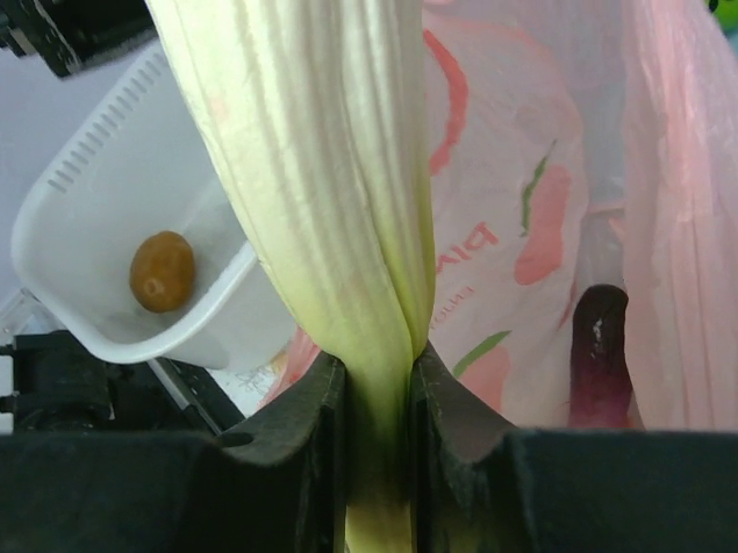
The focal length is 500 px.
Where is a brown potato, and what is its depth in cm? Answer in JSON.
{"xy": [163, 266], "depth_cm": 52.0}
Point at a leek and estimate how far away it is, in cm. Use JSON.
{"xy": [296, 70], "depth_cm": 8.2}
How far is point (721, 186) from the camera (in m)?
0.169
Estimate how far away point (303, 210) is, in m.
0.094
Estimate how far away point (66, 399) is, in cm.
38.3
